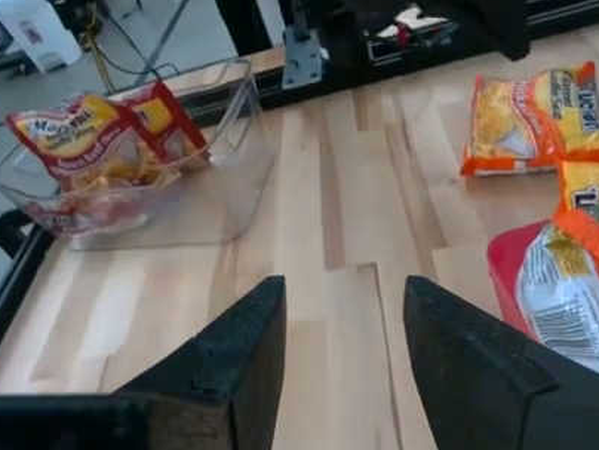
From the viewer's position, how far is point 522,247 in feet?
0.913

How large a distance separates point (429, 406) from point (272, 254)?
34.3 cm

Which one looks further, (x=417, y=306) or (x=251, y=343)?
(x=417, y=306)

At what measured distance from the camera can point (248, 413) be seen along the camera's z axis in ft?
0.221

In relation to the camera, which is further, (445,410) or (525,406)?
(445,410)

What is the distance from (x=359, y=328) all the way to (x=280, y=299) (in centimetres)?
27.0

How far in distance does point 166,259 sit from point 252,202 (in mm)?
101

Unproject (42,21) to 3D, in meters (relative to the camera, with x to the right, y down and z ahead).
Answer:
(-1.909, -1.508, 3.506)

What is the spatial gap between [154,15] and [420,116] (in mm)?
3903

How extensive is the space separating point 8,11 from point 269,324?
4.284 m

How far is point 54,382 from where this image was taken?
0.404m

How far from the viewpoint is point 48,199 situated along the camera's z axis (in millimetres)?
478

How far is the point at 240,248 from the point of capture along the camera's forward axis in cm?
44.8

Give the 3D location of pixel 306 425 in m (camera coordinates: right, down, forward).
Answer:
(0.004, 0.130, 0.314)

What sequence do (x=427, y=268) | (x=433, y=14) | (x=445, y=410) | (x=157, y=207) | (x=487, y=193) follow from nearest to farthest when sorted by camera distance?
(x=445, y=410)
(x=433, y=14)
(x=427, y=268)
(x=487, y=193)
(x=157, y=207)

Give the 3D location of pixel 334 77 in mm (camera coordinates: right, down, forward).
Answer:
(43, -180, 584)

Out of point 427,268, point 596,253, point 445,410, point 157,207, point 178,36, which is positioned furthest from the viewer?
point 178,36

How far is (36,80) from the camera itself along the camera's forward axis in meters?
3.757

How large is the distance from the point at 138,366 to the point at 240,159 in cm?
21.4

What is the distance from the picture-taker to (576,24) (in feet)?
1.756

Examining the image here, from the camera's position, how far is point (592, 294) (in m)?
0.223

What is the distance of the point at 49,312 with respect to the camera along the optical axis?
46.6 centimetres

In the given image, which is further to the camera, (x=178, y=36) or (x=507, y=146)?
(x=178, y=36)
